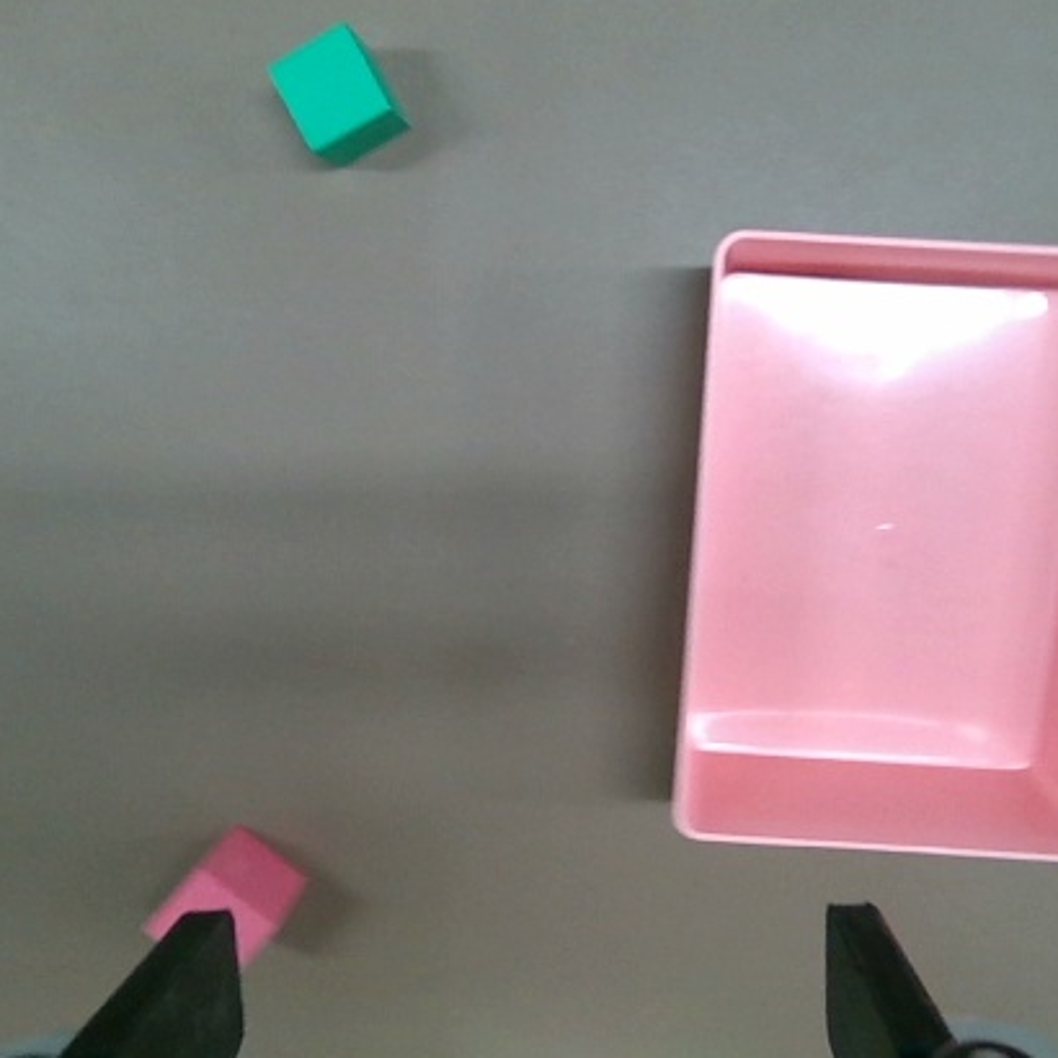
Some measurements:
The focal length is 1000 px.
[request] With a gradient filter shading the upper part of the frame, which of the pink cube at pixel (246,881) or the green cube at pixel (339,99) receives heavier shading?
[reply] the green cube
[request] If each object's y is its pixel distance from the top edge of the image, which is farther from zero, the green cube at pixel (339,99) or the pink cube at pixel (246,881)?
[reply] the pink cube
